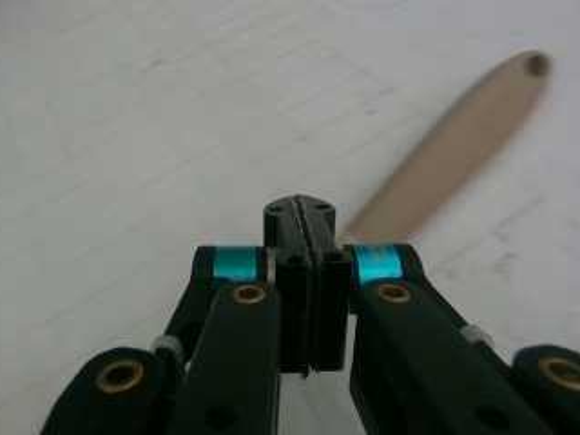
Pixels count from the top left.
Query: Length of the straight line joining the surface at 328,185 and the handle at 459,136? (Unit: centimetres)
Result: About 5.4 cm.
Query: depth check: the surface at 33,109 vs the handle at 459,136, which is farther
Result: The surface at 33,109.
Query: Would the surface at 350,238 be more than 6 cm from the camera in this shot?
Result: Yes.
